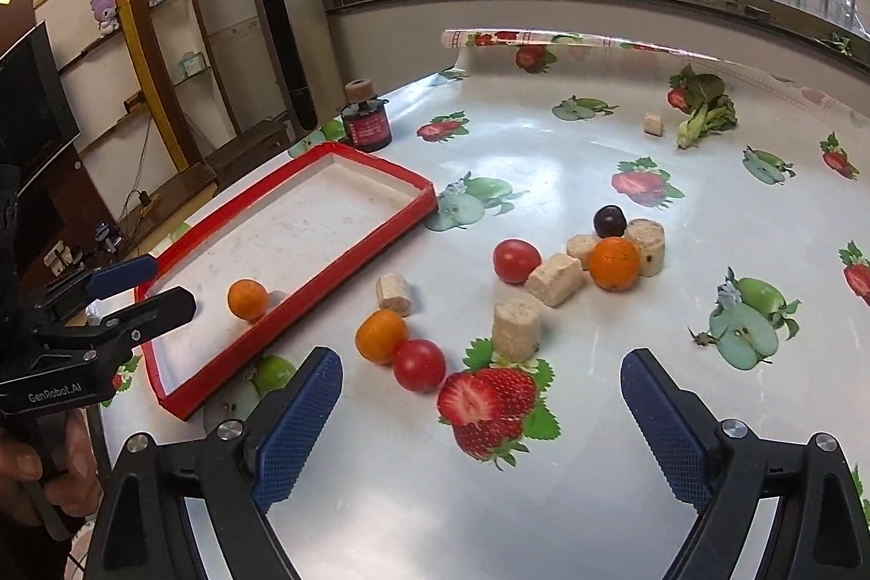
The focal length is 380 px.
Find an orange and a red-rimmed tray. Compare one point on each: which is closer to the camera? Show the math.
Orange: at (613, 263), depth ≈ 23.9 cm
Red-rimmed tray: at (325, 211), depth ≈ 36.6 cm
Depths: 23.9 < 36.6
Answer: orange
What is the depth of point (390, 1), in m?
1.527
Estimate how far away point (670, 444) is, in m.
0.075
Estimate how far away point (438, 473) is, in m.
0.178
